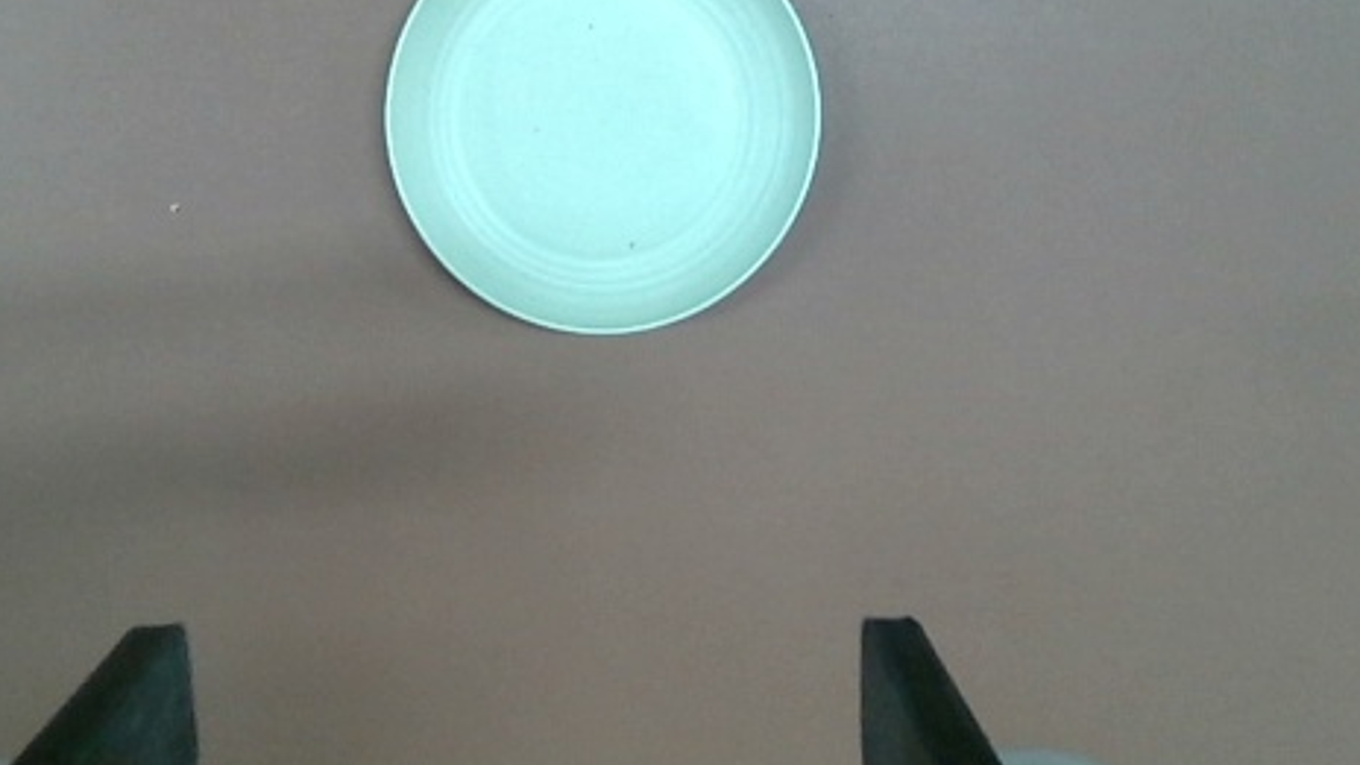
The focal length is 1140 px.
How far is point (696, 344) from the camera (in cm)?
62.6
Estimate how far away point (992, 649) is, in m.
0.643
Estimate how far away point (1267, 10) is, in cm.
60.5
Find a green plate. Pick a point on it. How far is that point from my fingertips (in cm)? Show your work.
Where the fingertips would meet: pixel (527, 643), depth ≈ 16.4 cm
Green plate: pixel (605, 106), depth ≈ 60.9 cm
Forward = object depth - fingertip depth = 60.9 - 16.4 = 44.5 cm
Right of the fingertips ≈ 1.2 cm
Down from the fingertips ≈ -12.6 cm
Total distance = √(forward² + right² + down²) = √(44.5² + 1.2² + (-12.6)²) = 46.3 cm
